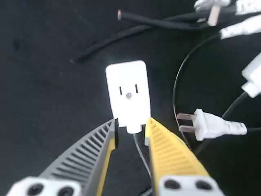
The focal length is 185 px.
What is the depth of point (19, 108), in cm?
17.1
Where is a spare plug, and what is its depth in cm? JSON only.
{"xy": [208, 125], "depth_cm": 14.4}
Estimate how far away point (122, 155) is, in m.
0.172
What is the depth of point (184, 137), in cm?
16.5
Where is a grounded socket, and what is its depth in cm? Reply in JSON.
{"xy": [127, 89], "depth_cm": 14.1}
